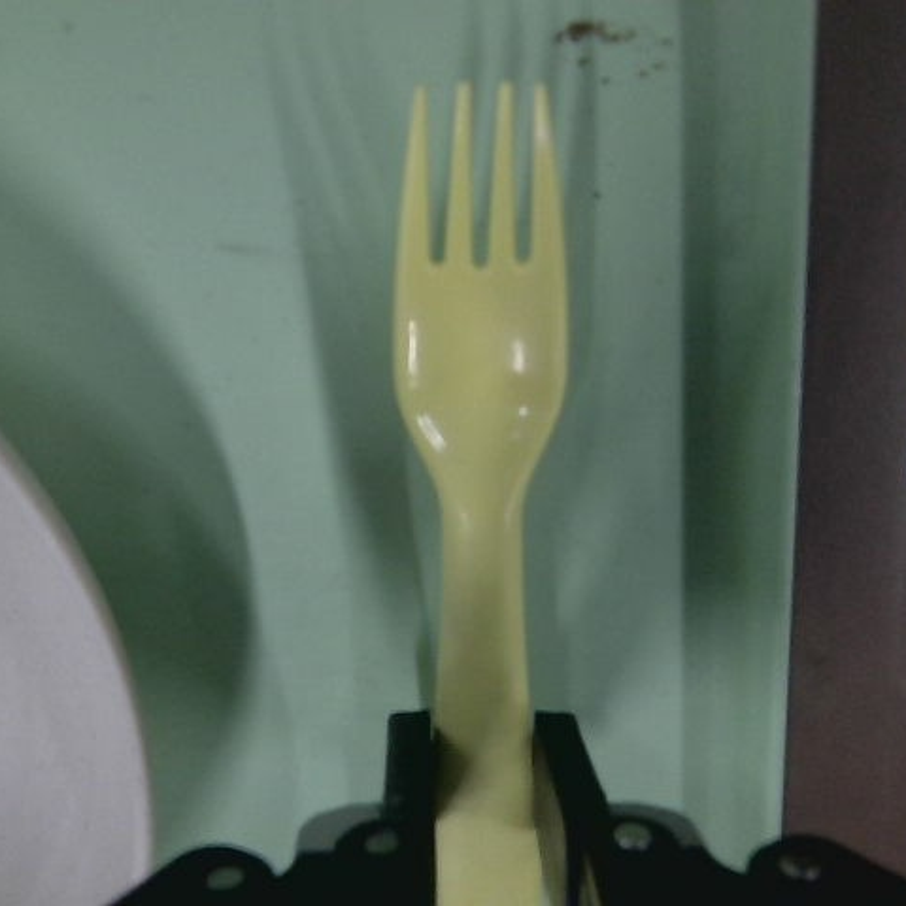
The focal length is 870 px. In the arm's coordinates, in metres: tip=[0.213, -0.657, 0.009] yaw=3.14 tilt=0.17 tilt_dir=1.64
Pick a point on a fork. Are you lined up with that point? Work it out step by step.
Fork: pixel (478, 329)
Where the gripper would land: (484, 774)
Error right in the image ≈ -0.001 m
Error up in the image ≈ 0.082 m
Image right, in the arm's axes = (cos(yaw), sin(yaw)) = (cos(3.14), sin(3.14)) = (-1.000, 0.002)
Image up, in the arm's axes = (-sin(yaw), cos(yaw)) = (-0.002, -1.000)
Move = error right × image right + error up × image up = -0.001 × (-1.000, 0.002) + 0.082 × (-0.002, -1.000) = (0.001, -0.082) m
New position = tip + move = (0.213, -0.657) + (0.001, -0.082) = (0.214, -0.739) m
Distance to move = √(0.001² + (-0.082)²) = 0.082 m
Lined up (within 0.02 m)? 0.082 ≥ 0.02, so no
